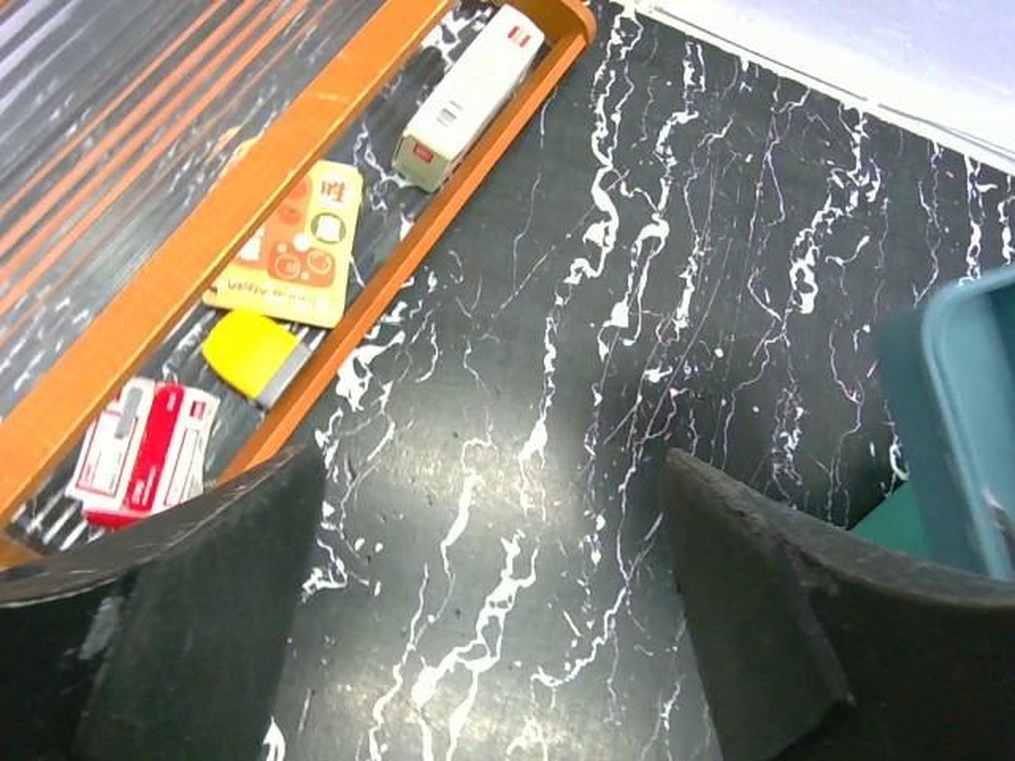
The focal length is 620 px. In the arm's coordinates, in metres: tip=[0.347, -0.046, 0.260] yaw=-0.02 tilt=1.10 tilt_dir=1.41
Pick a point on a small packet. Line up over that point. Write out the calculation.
Small packet: at (138, 468)
Spot straight below the gripper: (394, 496)
Offset right in the picture ≈ -0.135 m
Offset up in the picture ≈ 0.011 m
Picture right, in the arm's axes = (cos(yaw), sin(yaw)) = (cos(-0.02), sin(-0.02)) = (1.000, -0.020)
Picture up, in the arm's axes = (-sin(yaw), cos(yaw)) = (0.020, 1.000)
Move = offset right · picture right + offset up · picture up = -0.135 · (1.000, -0.020) + 0.011 · (0.020, 1.000) = (-0.135, 0.014) m
Target = tip + move = (0.347, -0.046) + (-0.135, 0.014) = (0.212, -0.032) m
Length of the move = √((-0.135)² + 0.014²) = 0.136 m
Lined up already (within 0.02 m)? 0.136 ≥ 0.02, so no
